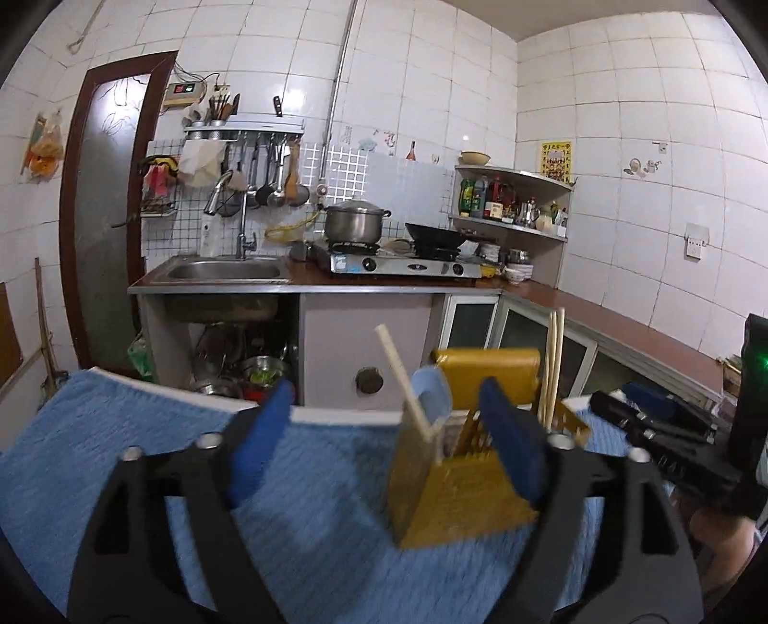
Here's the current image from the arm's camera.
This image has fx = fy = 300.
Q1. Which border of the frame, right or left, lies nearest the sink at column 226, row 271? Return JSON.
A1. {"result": "left"}

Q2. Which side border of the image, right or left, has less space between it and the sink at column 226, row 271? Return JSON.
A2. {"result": "left"}

